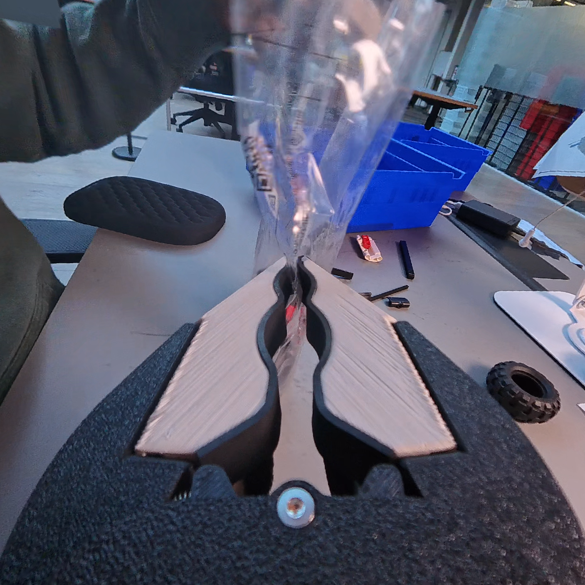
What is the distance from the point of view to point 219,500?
0.174ft

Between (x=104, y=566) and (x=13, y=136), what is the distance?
1.405 feet

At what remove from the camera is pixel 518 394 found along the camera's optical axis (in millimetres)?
270

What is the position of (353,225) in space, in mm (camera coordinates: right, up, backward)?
(93, 101, -501)

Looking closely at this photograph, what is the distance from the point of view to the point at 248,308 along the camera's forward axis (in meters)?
0.10

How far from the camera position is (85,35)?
312 mm

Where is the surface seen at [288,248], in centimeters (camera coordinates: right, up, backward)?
(-0.1, 1.7, -12.7)

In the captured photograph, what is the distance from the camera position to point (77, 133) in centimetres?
35.9

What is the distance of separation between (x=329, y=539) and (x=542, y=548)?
0.03 meters

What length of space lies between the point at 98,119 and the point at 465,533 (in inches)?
17.16

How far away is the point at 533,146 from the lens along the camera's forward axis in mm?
4417

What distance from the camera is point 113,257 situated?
1.171 ft

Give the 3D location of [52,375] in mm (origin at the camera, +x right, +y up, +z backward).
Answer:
(-166, -58, -237)

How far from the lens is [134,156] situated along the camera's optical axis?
2.41 metres

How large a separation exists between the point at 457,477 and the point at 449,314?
363 millimetres

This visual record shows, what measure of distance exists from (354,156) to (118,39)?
0.32 metres

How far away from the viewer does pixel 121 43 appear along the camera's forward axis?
0.32 m
